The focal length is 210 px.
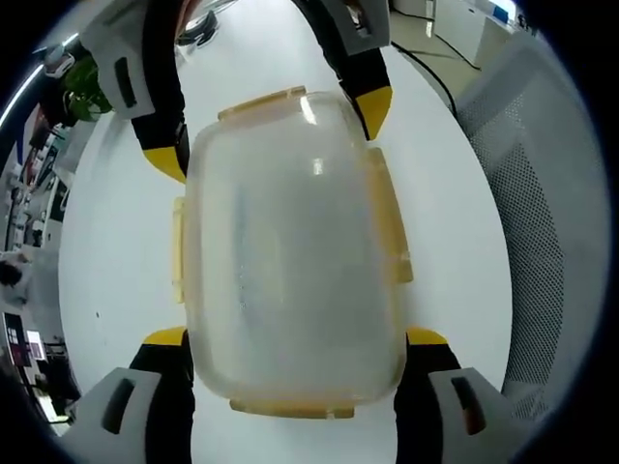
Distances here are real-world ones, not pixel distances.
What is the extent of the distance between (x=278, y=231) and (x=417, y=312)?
4.72 inches

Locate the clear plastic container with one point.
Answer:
(295, 251)

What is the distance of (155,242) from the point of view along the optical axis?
20.5 cm

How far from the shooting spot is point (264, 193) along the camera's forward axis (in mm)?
127

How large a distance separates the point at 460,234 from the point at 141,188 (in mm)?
403

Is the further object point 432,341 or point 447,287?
point 447,287

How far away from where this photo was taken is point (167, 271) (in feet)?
0.628

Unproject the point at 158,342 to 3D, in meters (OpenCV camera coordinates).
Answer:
(-0.068, 0.050, 0.067)

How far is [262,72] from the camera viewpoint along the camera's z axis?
229 mm

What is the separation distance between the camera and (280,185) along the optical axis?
12.6 centimetres

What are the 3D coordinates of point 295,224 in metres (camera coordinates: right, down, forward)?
(-0.005, -0.006, 0.120)

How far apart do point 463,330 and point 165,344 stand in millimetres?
204

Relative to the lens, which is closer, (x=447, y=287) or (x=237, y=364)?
(x=237, y=364)

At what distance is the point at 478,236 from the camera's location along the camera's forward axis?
0.130 m

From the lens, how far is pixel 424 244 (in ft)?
0.464

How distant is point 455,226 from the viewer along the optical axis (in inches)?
5.39

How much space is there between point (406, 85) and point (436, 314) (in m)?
0.246

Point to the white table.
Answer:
(116, 251)

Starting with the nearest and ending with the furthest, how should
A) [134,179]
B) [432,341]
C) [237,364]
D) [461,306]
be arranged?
[432,341] → [237,364] → [461,306] → [134,179]
